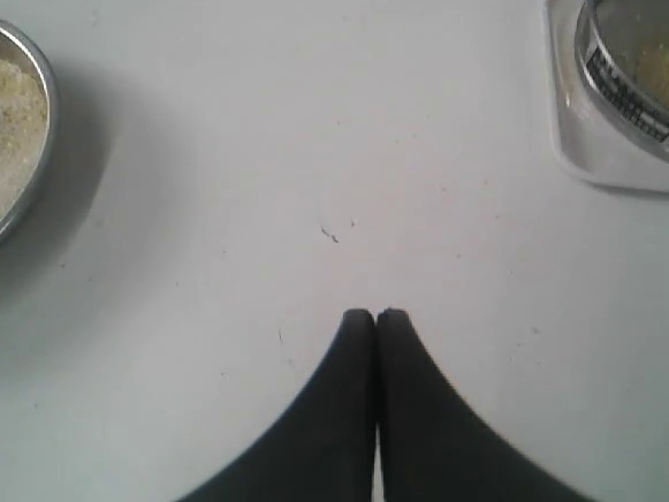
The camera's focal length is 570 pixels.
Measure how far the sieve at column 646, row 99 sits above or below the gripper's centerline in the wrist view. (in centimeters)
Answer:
0.4 centimetres up.
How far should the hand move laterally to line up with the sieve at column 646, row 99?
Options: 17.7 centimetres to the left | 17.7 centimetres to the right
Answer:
17.7 centimetres to the right
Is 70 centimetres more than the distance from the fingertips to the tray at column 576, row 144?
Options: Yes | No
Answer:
Yes
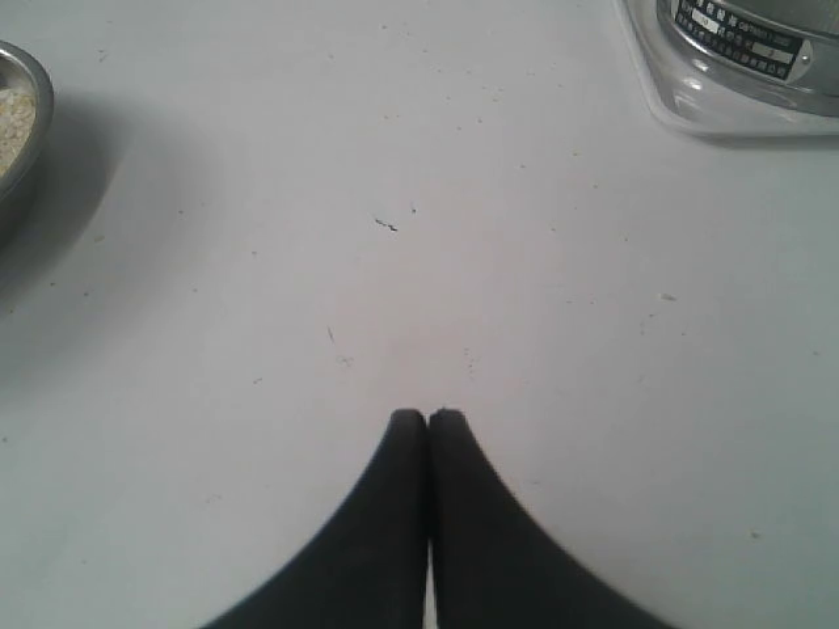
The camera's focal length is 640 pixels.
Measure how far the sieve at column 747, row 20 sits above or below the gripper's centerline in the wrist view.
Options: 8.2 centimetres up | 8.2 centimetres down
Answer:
8.2 centimetres up
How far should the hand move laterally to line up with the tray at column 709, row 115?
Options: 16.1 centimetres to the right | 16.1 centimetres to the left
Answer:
16.1 centimetres to the right
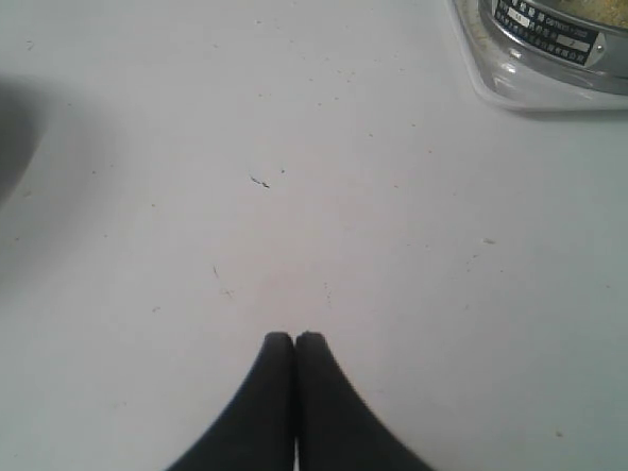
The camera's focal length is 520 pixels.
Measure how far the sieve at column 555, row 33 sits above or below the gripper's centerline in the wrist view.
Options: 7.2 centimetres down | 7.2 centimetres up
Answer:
7.2 centimetres up
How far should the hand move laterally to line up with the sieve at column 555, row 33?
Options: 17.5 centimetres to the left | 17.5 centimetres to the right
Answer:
17.5 centimetres to the right
